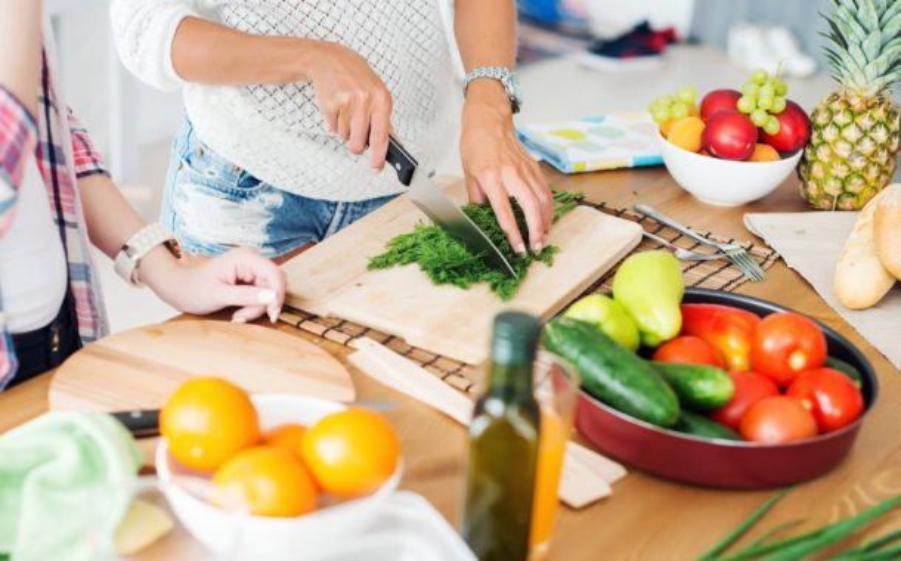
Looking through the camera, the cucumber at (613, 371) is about 1.6 metres away.
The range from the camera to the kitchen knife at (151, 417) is 1.6 metres.
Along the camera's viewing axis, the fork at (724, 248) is 2.1 metres out.
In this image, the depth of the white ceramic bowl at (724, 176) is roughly 2.2 metres.
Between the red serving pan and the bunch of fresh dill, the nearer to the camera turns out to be the red serving pan.
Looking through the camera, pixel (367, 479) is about 1.4 metres away.
